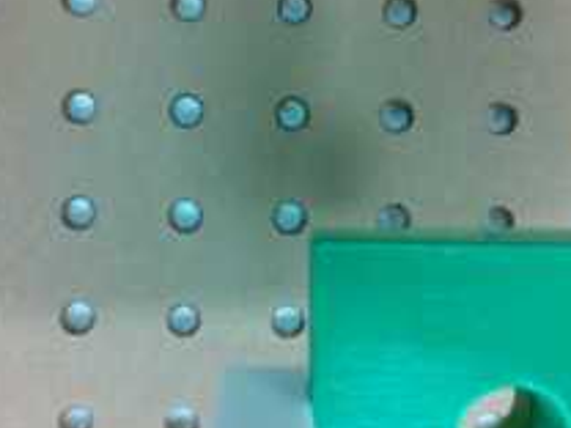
<question>What's the camera's distance to the spot at (229, 204)? Reply in plain English.</question>
<answer>8.0 inches or so.</answer>
<question>Range to the spot at (317, 72)? Reply in plain English.</question>
<answer>The depth is 7.9 inches.</answer>
<question>Under 3.3 inches from the camera, the spot at (531, 146)? (yes/no)</question>
<answer>no</answer>
<question>Estimate the camera's range to the spot at (141, 396). Reply in plain English.</question>
<answer>Depth: 8.1 inches.</answer>
<question>distance camera the spot at (385, 163)
Reply in plain English.</question>
<answer>8.0 inches or so.</answer>
